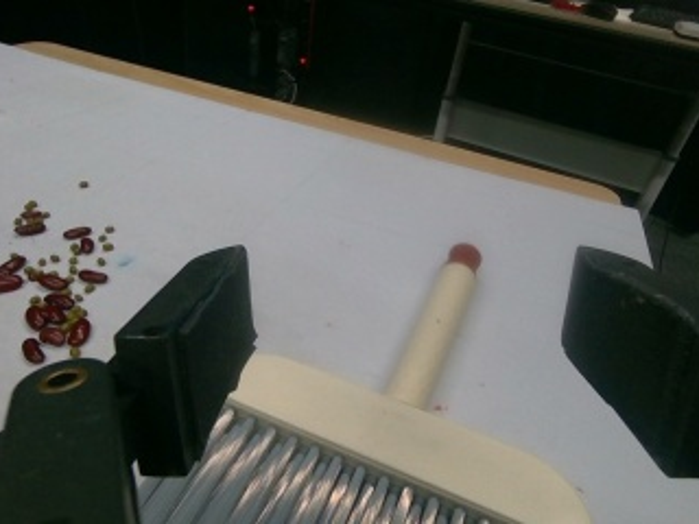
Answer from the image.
(1) How far into the scene is pixel (333,243), counting from the camera?
Solution: 0.331 meters.
(2) Which one's nearer, pixel (654,121) or pixel (282,217)?
Solution: Pixel (282,217).
(3) If you measured straight from pixel (333,243) to pixel (499,81) with a ruler, what would you get?
Solution: 1.490 meters.
(4) Need depth of pixel (499,81) from the camera.
Solution: 1.591 meters.
(5) Depth-wise, which is further back, pixel (29,252) or pixel (433,81)?
Solution: Pixel (433,81).
(6) Report the depth value at pixel (247,186).
Solution: 0.383 meters.
(7) How much distance lies between pixel (282,217) and pixel (433,81), point to point?
Solution: 1.504 meters.
(8) In three-dimensional space, how far apart are pixel (654,121) and pixel (247,186)?
Solution: 1.577 meters.
